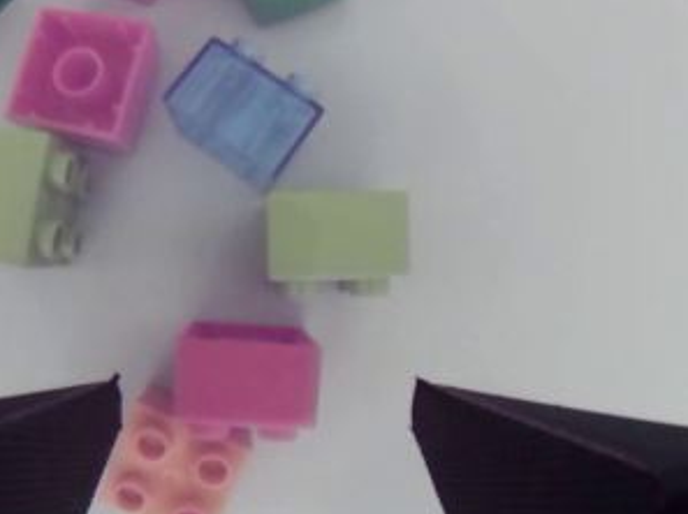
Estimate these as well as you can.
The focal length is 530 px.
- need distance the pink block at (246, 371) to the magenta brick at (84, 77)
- The magenta brick at (84, 77) lies at a distance from the pink block of about 84 millimeters.
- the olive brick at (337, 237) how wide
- Measured across, the olive brick at (337, 237) comes to 20 millimeters.
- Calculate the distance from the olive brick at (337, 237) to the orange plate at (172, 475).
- The estimated distance from the orange plate to the olive brick at (337, 237) is 71 millimeters.
